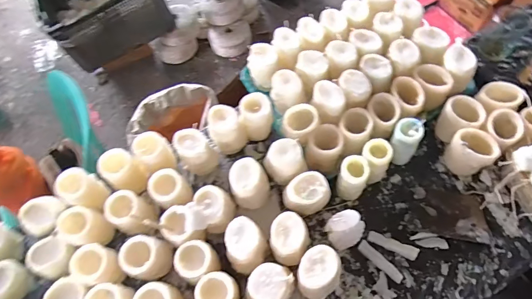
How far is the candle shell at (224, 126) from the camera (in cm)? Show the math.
Opposite edges: (215, 105), (235, 153)
Real size ≈ 10.5 cm
Size in the image = √((235 − 215)² + (153 − 105)²) = 52 px
Focal length ≈ 350 px
Depth = focal length × real size / size in the image = 350 × 10.5 / 52 = 70.7 cm
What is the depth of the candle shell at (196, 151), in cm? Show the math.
Opposite edges: (177, 131), (211, 172)
Real size ≈ 10.6 cm
Size in the image = √((211 − 177)² + (172 − 131)²) = 53 px
Depth = focal length × real size / size in the image = 350 × 10.6 / 53 = 70.0 cm
